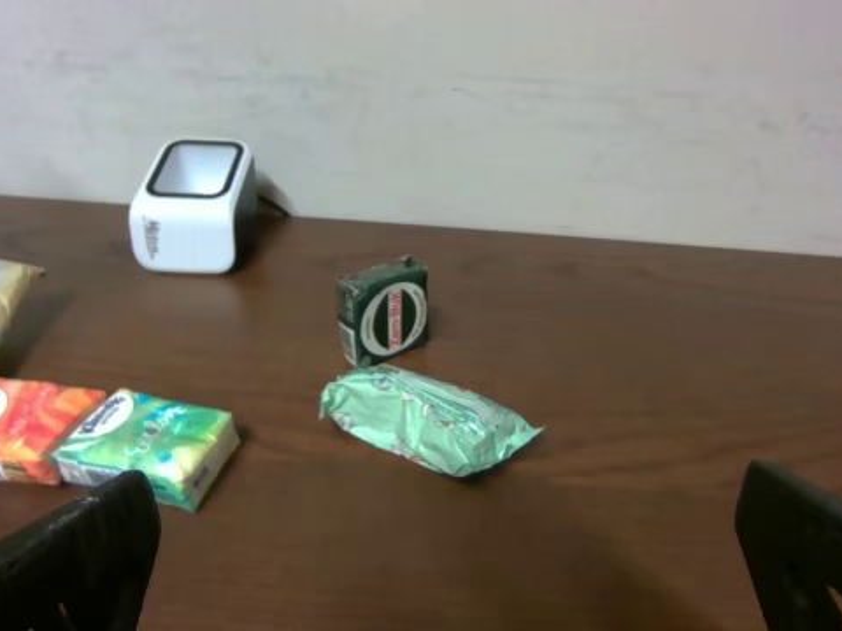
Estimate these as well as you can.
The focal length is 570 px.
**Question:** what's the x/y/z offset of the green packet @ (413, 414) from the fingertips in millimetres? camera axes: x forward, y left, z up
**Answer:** (215, 13, -20)

